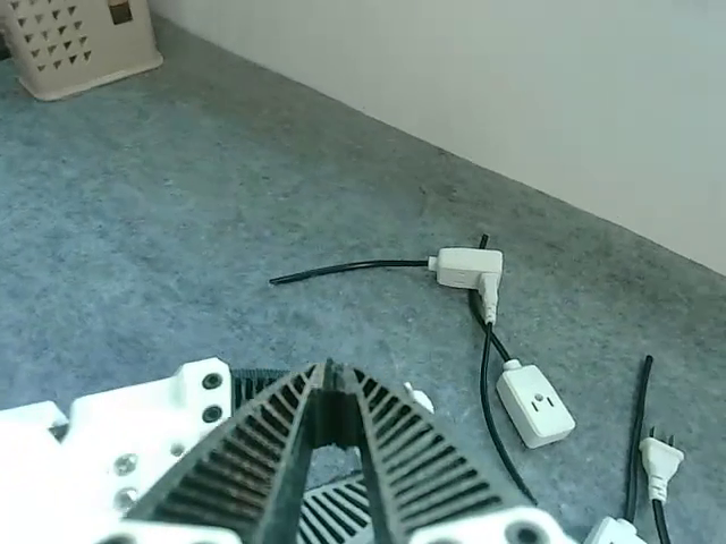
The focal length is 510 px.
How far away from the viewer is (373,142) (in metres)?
0.54

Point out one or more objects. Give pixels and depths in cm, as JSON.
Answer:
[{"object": "white outlet", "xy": [467, 266], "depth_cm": 38.8}, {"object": "loose plug", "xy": [660, 459], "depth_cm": 31.5}, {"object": "beige slotted basket", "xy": [79, 39], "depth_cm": 52.7}]

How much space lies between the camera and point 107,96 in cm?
55.4

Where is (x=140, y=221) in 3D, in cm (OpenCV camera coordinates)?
(-19.6, -4.3, 43.1)

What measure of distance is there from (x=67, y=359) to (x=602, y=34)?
0.46 meters

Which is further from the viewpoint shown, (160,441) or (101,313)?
(101,313)

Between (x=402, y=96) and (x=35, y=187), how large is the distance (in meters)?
0.36

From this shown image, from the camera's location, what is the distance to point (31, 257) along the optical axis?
1.298 ft

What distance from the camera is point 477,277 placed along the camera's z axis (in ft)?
1.28

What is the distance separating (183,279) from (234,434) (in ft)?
1.06

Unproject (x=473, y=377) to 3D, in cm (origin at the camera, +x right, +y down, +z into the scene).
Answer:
(6.9, 7.3, 35.4)

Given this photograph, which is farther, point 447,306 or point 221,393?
point 447,306

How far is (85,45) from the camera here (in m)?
0.54

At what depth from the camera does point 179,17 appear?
0.68 metres

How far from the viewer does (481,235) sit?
0.45 m

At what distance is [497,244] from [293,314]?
18.8 cm

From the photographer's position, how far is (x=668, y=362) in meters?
0.37

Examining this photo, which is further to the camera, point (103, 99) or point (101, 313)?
point (103, 99)
